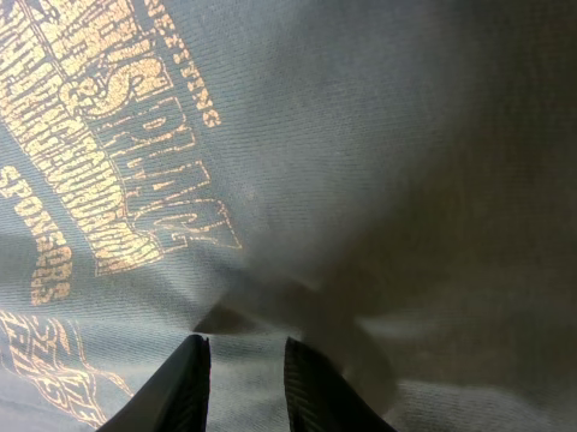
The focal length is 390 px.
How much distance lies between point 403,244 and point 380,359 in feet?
0.097

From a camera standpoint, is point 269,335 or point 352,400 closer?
point 352,400

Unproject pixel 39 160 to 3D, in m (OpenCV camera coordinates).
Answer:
(-0.060, -0.014, 0.088)

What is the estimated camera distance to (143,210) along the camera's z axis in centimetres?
8.7

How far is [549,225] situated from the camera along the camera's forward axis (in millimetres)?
66

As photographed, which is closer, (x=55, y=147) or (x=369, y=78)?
(x=369, y=78)

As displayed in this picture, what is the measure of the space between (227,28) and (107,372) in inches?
3.91

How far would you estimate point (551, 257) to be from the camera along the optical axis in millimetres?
68

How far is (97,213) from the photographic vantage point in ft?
0.296

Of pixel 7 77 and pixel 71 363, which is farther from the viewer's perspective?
pixel 71 363

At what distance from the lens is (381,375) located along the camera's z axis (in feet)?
0.294

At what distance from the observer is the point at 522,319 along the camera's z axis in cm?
7.4

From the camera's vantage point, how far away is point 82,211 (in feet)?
0.299

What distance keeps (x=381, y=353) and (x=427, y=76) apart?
0.057 m

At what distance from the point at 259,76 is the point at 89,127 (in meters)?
0.041

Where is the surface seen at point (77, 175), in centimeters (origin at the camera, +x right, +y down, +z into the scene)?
(-5.0, -1.0, 8.7)

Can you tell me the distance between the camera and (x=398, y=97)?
2.53 inches

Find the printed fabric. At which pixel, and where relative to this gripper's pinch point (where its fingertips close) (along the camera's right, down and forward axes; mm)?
(106, 180), offset (-31, -43, -9)
